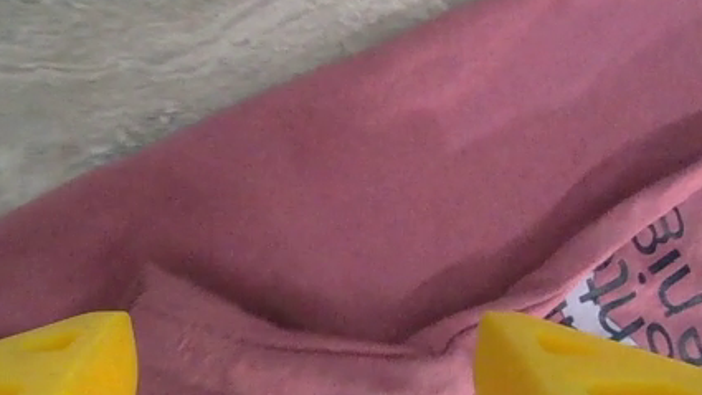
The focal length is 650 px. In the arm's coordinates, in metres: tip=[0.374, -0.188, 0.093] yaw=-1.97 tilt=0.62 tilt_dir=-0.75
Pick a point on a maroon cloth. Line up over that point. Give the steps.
Maroon cloth: pixel (420, 187)
Spot straight below the gripper: (236, 280)
Error right in the image ≈ 0.050 m
Error up in the image ≈ 0.023 m
Image right, in the arm's axes = (cos(yaw), sin(yaw)) = (cos(-1.97), sin(-1.97)) = (-0.389, -0.921)
Image up, in the arm's axes = (-sin(yaw), cos(yaw)) = (0.921, -0.389)
Move = error right × image right + error up × image up = 0.050 × (-0.389, -0.921) + 0.023 × (0.921, -0.389) = (0.002, -0.055) m
Goal = tip + move = (0.374, -0.188) + (0.002, -0.055) = (0.376, -0.243) m
Length of the move = √(0.002² + (-0.055)²) = 0.055 m
Lined up before moving (within 0.02 m)? 0.055 ≥ 0.02, so no
